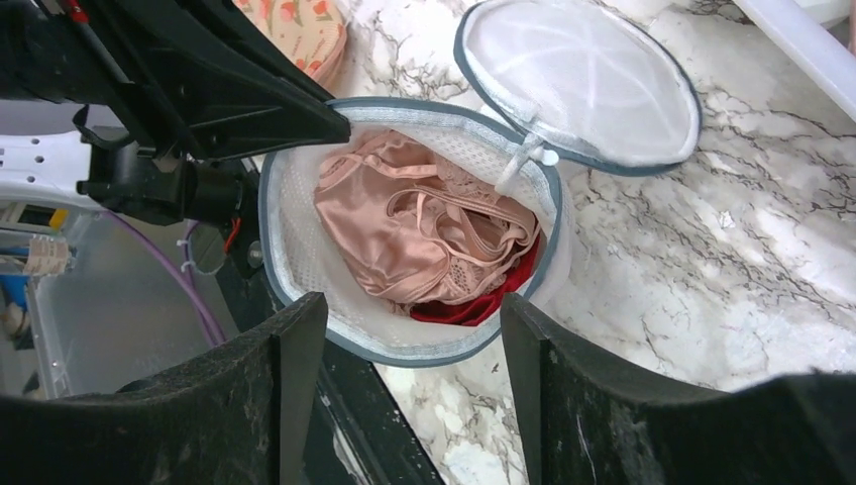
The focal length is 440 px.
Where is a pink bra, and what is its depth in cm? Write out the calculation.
Location: (432, 236)
Endpoints: (321, 175), (501, 282)
Size in pixels = √((501 - 321)² + (282 - 175)²) = 209 px
Real size ≈ 13.3 cm
Distance from the camera = focal length · real size / size in pixels = 440 · 13.3 / 209 = 28.0 cm
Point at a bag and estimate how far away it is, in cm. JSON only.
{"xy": [586, 88], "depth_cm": 23.6}
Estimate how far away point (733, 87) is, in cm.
27.3
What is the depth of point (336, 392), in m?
0.405
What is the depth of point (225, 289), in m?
0.507
